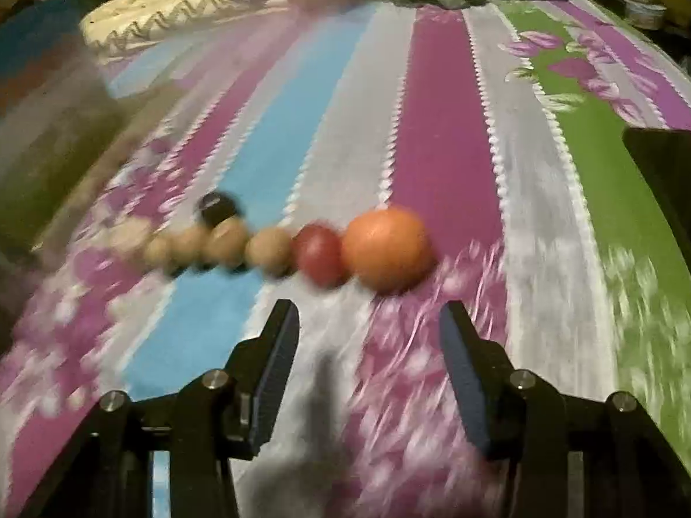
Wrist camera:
* **depth reading for the orange fruit at [386, 245]:** 6 in
